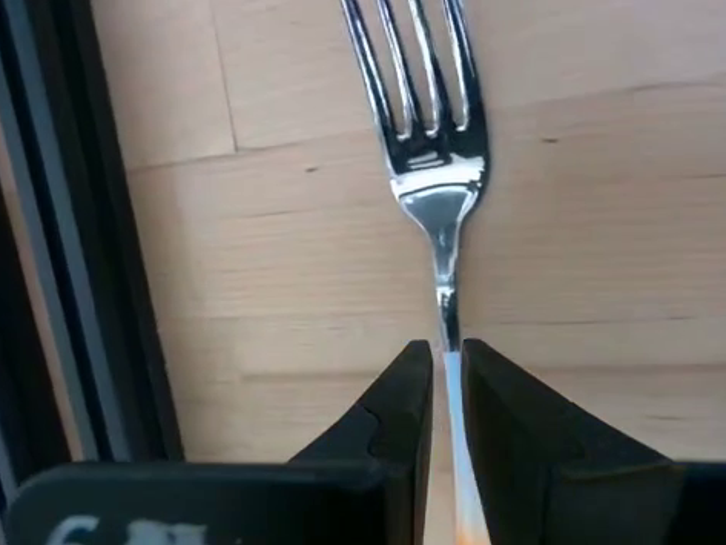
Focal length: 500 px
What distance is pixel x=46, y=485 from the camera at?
3.6cm
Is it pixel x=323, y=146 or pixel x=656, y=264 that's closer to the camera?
pixel x=656, y=264
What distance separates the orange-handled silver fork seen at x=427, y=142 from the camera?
11.5cm
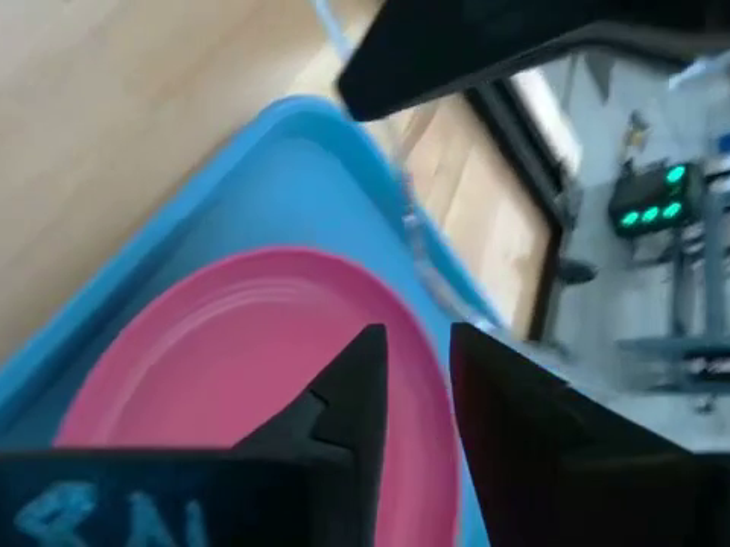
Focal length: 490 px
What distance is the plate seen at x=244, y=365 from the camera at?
25.1cm
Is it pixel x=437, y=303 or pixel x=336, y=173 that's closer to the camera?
pixel x=336, y=173
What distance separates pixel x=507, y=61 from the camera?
10.7cm
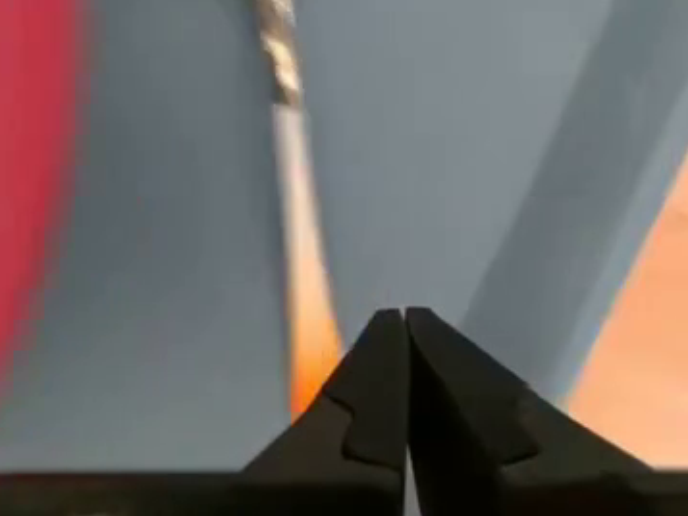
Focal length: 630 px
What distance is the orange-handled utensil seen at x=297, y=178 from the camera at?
13.3cm
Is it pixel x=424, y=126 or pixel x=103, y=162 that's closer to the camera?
pixel x=103, y=162
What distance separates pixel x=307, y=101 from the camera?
13.0cm
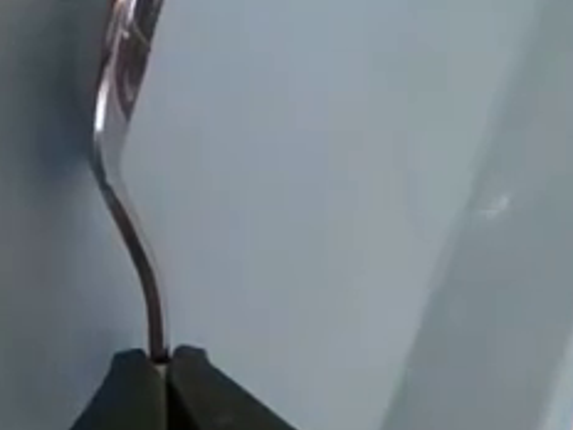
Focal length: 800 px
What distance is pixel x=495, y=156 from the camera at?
17.6cm
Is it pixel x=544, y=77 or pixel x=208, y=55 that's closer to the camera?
pixel x=208, y=55
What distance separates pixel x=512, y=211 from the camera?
17.9cm
